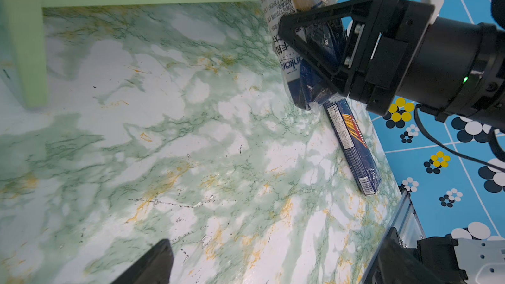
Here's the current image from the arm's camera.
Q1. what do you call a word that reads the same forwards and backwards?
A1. it's called a palindrome.

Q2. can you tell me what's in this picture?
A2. a black gripper is holding a patterned item above a green and white marbled surface, with a dark blue pack lying nearby and a blue flowery fabric or covering off to the right.

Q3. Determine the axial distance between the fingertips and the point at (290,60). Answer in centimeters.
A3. 13.7 cm

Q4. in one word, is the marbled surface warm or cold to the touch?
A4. unknown

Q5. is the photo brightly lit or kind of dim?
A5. it's kind of dim, with soft, muted light.

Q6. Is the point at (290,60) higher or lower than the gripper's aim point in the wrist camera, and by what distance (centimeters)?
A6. 5.3 cm up

